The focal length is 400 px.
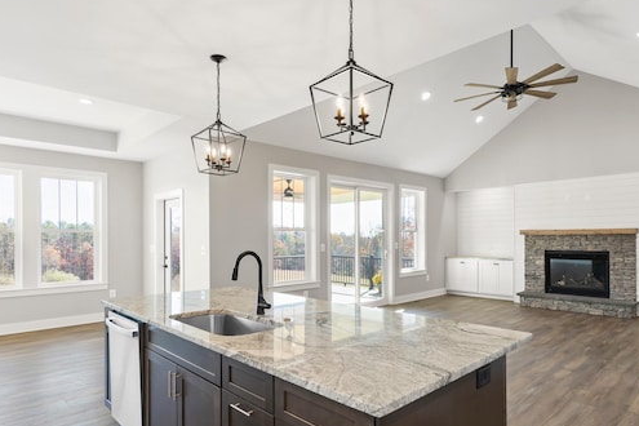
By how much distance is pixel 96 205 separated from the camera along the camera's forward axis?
20.6ft

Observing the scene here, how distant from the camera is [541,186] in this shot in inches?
304

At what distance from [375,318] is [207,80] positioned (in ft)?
8.43

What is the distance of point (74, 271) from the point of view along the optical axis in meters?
6.00

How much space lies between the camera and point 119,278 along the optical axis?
6378 millimetres

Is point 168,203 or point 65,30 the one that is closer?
point 65,30

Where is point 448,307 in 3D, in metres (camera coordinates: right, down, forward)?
(2.38, 1.77, 7.35)

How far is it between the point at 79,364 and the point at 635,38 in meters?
7.01

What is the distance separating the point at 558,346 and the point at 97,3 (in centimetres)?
562

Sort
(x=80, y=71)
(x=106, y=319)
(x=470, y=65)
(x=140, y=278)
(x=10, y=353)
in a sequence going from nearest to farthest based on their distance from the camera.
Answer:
(x=106, y=319)
(x=80, y=71)
(x=10, y=353)
(x=470, y=65)
(x=140, y=278)

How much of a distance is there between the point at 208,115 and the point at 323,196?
8.02 feet

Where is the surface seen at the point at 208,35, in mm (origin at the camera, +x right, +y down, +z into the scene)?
(-769, -1214, 2777)

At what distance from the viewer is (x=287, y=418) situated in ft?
4.51

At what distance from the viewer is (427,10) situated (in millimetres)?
2499

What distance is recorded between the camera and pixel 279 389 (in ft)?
4.64

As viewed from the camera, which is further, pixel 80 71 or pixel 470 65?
pixel 470 65

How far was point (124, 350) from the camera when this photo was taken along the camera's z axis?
2464 mm

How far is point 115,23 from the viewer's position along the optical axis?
2579 mm

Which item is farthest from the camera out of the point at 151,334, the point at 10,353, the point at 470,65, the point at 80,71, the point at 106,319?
the point at 470,65

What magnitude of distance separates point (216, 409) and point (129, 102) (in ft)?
11.1

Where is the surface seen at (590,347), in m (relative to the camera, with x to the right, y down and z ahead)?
(3.22, 1.62, 4.77)

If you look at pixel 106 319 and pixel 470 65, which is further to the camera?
pixel 470 65

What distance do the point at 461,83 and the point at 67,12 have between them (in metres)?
4.99
